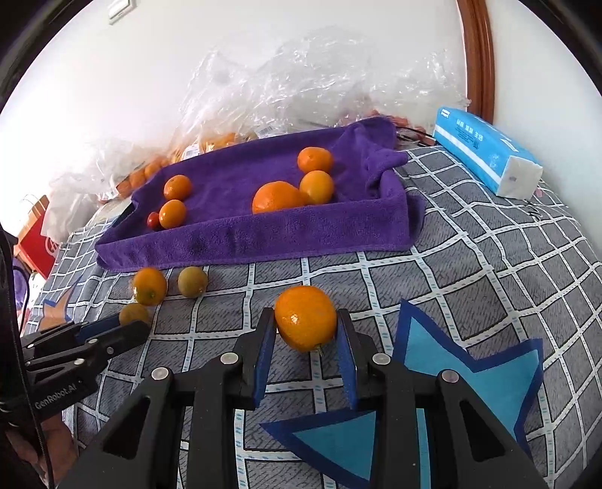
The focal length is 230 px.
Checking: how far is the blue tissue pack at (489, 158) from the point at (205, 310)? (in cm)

31.1 cm

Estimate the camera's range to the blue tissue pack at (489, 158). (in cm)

17.7 cm

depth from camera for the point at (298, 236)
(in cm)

16.6 cm

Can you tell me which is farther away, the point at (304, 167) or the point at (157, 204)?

The point at (157, 204)

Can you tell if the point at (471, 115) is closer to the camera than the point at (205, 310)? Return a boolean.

False

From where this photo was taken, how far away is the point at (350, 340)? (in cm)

8.6 cm

